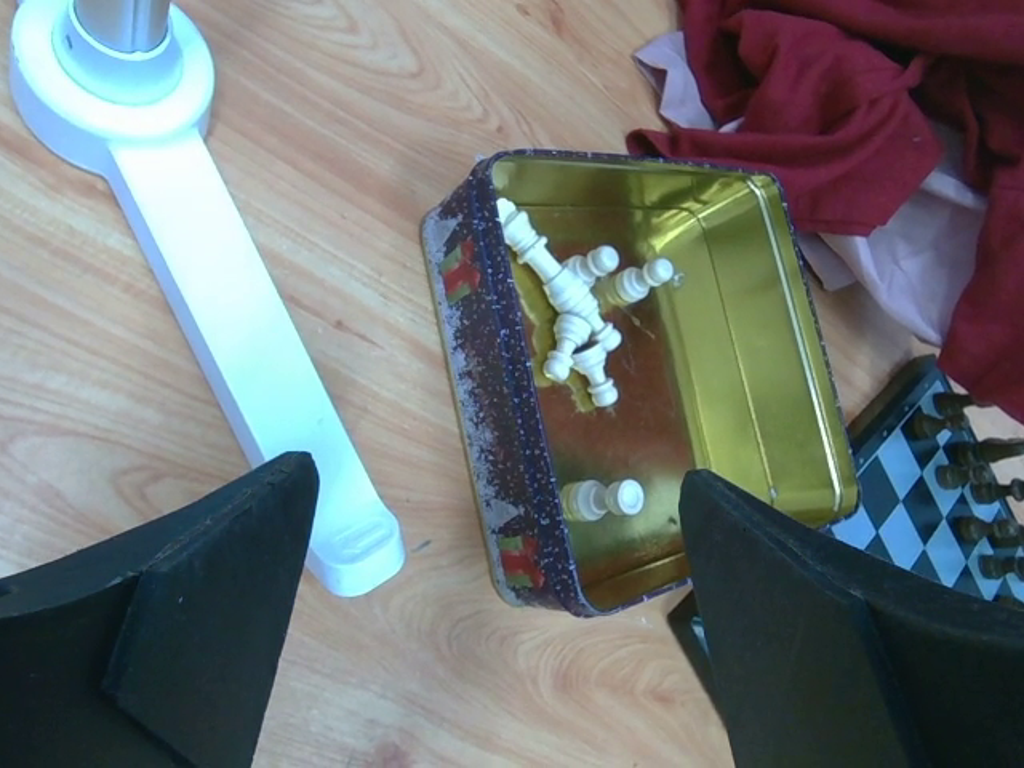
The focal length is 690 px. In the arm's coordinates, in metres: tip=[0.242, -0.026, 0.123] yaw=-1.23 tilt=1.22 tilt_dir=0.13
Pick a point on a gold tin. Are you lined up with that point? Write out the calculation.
Gold tin: pixel (724, 408)
Spot straight below the gripper: (354, 514)
Offset right in the picture ~ 0.193 m
Offset up in the picture ~ 0.067 m
Picture right, in the arm's axes = (cos(yaw), sin(yaw)) = (cos(-1.23), sin(-1.23)) = (0.334, -0.942)
Picture up, in the arm's axes = (-sin(yaw), cos(yaw)) = (0.942, 0.334)
Move = offset right * picture right + offset up * picture up = 0.193 * (0.334, -0.942) + 0.067 * (0.942, 0.334) = (0.128, -0.159) m
Target = tip + move = (0.242, -0.026) + (0.128, -0.159) = (0.370, -0.185) m
Distance to move = sqrt(0.128**2 + (-0.159)**2) = 0.204 m
Lined up (within 0.02 m)? 0.204 >= 0.02, so no
